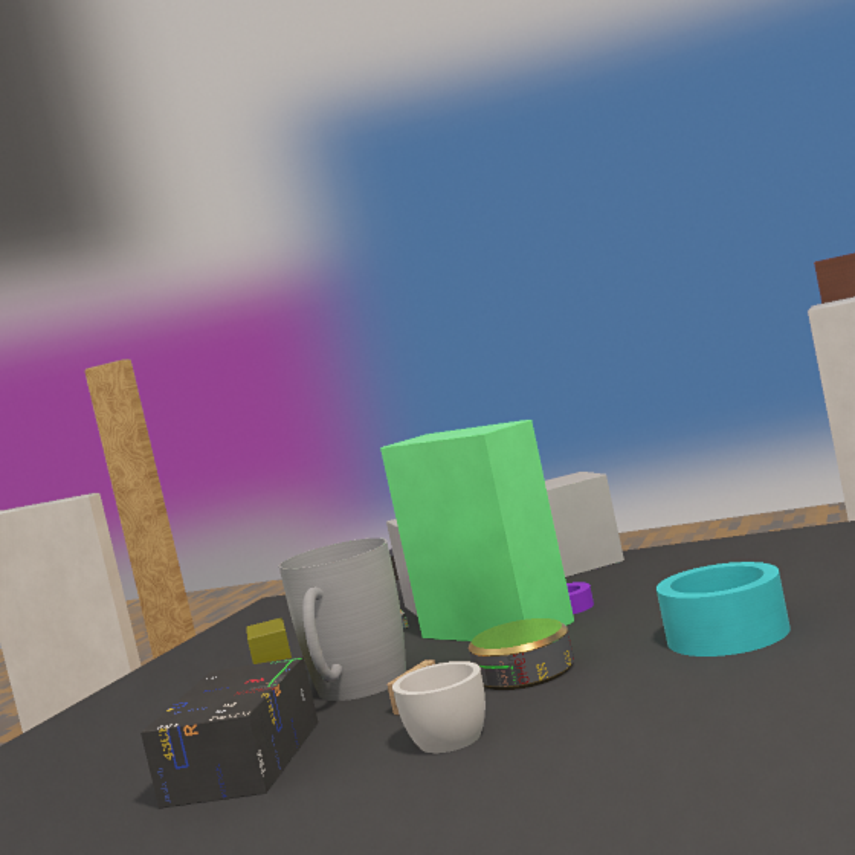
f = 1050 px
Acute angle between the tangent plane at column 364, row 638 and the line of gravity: 5 deg
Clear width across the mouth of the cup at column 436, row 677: 2.2 inches
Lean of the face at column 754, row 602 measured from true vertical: 0 deg
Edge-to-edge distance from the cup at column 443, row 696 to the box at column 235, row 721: 3.7 inches
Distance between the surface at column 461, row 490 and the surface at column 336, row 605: 6.5 inches
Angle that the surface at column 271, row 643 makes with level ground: 89 deg
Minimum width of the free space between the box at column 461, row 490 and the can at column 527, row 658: 1.3 inches
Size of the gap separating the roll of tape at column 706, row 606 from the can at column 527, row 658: 3.1 inches
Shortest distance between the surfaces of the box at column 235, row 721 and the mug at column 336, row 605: 0.3 inches
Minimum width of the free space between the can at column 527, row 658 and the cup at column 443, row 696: 2.4 inches
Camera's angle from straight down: 86 deg
